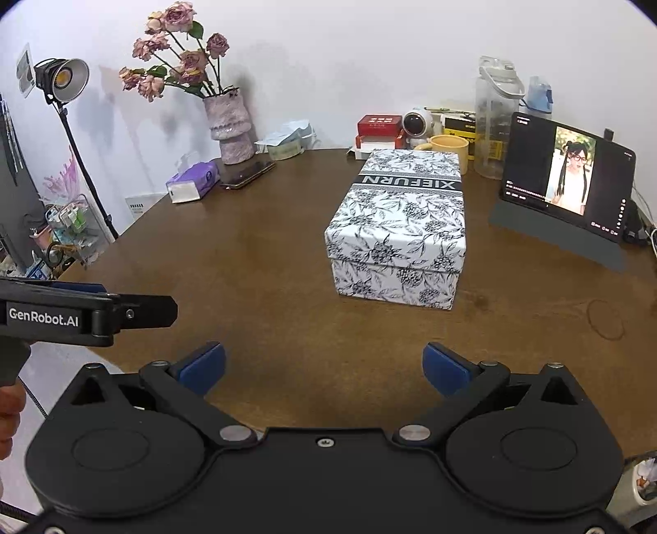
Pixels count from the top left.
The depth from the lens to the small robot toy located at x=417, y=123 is 613 mm.
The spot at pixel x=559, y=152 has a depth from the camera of 404 mm.
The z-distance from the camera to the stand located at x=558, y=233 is 431 mm.
